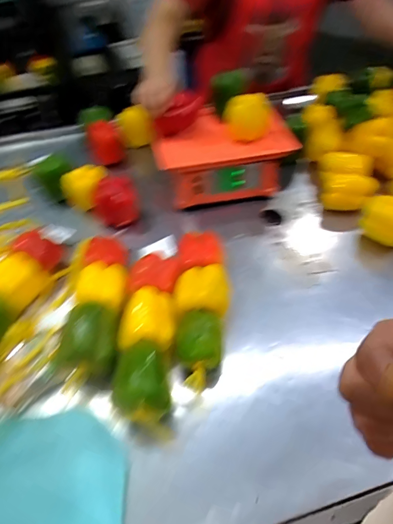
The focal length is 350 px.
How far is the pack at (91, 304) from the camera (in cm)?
59.6
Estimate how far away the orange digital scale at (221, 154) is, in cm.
84.4
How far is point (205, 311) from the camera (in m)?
0.555
